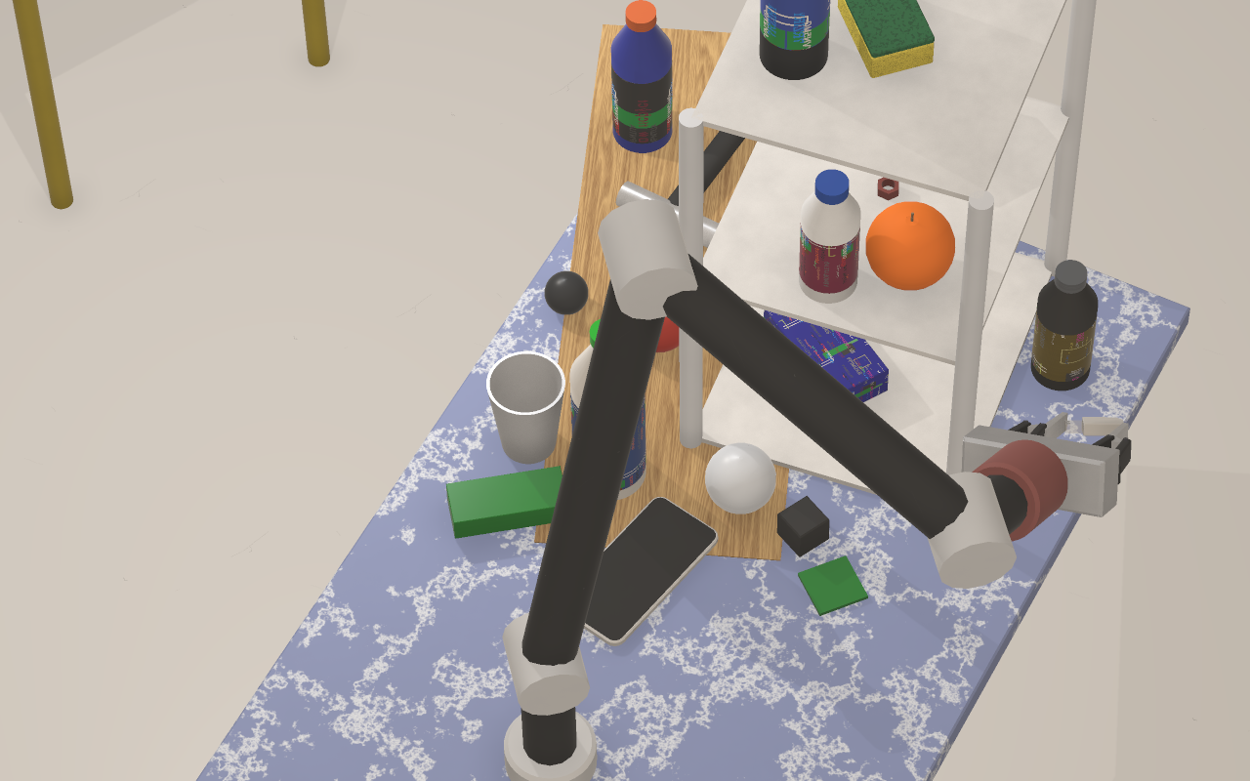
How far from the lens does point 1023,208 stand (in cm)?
401.4

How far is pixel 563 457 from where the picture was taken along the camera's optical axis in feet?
13.629

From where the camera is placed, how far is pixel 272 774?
3955 millimetres

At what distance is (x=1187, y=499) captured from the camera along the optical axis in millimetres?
5100

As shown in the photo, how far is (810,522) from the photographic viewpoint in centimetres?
406.5

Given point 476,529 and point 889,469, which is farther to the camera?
point 476,529

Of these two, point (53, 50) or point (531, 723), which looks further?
point (53, 50)

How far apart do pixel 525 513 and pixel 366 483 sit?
106.0cm

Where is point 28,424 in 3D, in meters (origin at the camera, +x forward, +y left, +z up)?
(5.183, 0.705, -0.040)

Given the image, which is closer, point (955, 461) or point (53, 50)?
point (955, 461)

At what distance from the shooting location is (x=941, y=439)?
4153 mm

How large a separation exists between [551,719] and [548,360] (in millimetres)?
405

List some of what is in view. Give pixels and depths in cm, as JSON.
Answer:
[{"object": "ball", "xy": [566, 293], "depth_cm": 422.1}, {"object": "block", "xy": [503, 502], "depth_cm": 409.2}]

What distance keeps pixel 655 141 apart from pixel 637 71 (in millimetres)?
112

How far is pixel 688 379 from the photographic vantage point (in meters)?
4.068

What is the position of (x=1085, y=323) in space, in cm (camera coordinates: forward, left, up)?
(411.4, -43.2, 6.3)

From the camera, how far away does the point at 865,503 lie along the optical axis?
4.121 m

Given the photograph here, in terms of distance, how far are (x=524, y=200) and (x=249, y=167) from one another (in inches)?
13.59
